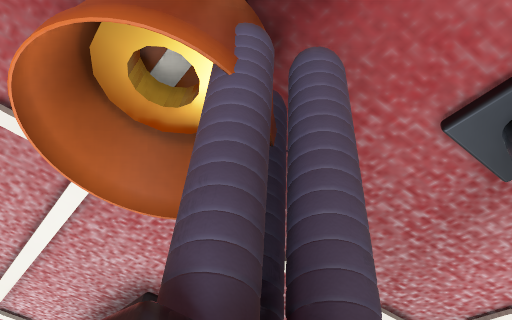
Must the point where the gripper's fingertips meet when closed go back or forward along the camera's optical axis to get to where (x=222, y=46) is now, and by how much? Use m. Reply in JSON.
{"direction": "back", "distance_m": 0.032}

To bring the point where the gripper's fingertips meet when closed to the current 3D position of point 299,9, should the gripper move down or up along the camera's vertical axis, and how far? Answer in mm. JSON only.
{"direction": "up", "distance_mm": 20}

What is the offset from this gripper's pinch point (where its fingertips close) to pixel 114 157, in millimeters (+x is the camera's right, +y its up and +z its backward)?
(-59, -29, -22)

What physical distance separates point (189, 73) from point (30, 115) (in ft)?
0.18

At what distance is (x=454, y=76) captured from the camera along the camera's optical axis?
15.3 cm

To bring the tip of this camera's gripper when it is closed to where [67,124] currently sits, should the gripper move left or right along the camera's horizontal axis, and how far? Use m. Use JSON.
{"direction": "left", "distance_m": 0.071}

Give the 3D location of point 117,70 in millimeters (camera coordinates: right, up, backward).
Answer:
(-48, 31, -148)

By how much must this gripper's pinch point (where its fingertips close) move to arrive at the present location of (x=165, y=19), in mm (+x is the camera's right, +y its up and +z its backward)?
(-27, 3, 37)

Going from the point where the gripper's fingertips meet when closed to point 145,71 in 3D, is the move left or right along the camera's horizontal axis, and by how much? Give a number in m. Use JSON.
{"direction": "left", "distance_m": 0.047}

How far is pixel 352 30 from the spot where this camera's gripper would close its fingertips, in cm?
3.1

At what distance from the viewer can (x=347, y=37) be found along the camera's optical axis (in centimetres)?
14.7

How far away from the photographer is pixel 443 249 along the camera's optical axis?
22.8 cm

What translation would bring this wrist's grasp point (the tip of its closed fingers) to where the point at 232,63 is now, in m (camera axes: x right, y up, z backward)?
(-0.012, -0.006, 0.033)

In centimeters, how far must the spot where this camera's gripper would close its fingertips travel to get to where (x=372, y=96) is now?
4.6

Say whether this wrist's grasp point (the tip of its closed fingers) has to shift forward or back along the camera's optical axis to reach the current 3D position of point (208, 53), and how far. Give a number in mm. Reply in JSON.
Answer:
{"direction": "back", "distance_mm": 37}

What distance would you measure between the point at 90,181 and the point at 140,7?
2.89 inches

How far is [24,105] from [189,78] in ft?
0.19

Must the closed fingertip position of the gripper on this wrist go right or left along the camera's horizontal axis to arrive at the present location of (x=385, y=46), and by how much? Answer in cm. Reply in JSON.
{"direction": "right", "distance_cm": 3.8}

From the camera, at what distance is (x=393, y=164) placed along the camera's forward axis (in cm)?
18.8

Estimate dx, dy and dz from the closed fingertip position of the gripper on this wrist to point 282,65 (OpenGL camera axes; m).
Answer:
(0.004, 0.005, -0.021)
